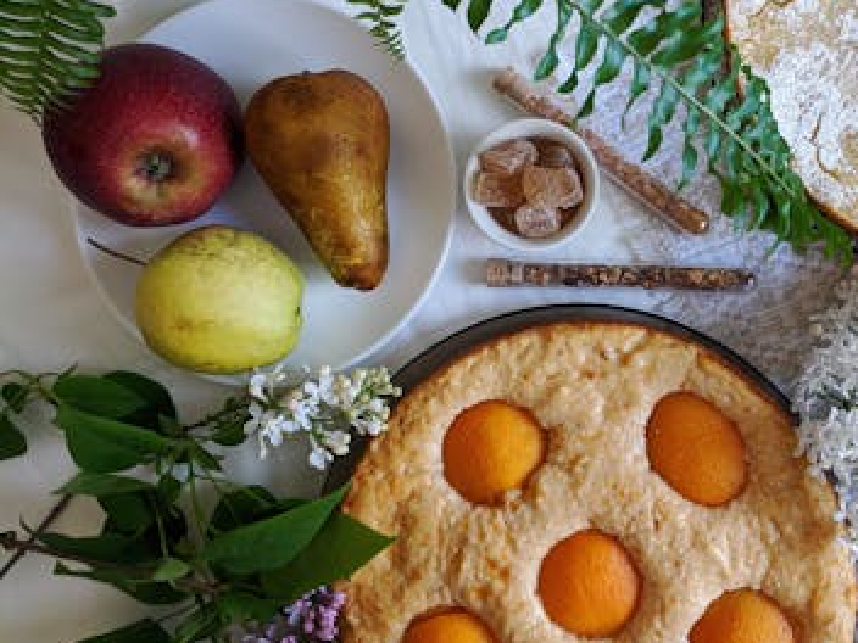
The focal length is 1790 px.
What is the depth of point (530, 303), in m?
0.86
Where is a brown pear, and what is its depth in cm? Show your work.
Position in the image: (327, 166)
Endpoints: (296, 76), (369, 288)
Apparent size = sqrt((369 - 296)^2 + (288 - 76)^2) = 224 px
Real size ≈ 10.0 cm
Depth = focal length * real size / apparent size = 1790 * 10.0 / 224 = 79.9 cm
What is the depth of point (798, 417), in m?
0.84
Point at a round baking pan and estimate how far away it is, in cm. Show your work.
Position in the image: (544, 320)
Endpoints: (393, 378), (730, 349)
Apparent size = sqrt((730 - 393)^2 + (378 - 349)^2) = 338 px
Real size ≈ 15.9 cm
Depth = focal length * real size / apparent size = 1790 * 15.9 / 338 = 84.2 cm
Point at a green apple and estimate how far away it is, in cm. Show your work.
Position in the image: (220, 300)
Endpoints: (137, 300), (298, 300)
Apparent size = 298 - 137 = 161 px
Real size ≈ 7.0 cm
Depth = focal length * real size / apparent size = 1790 * 7.0 / 161 = 77.8 cm
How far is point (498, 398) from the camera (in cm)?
81.9
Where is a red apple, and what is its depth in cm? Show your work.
Position in the image: (147, 137)
Endpoints: (47, 152), (240, 122)
Apparent size = sqrt((240 - 47)^2 + (152 - 122)^2) = 195 px
Real size ≈ 8.4 cm
Depth = focal length * real size / apparent size = 1790 * 8.4 / 195 = 77.1 cm
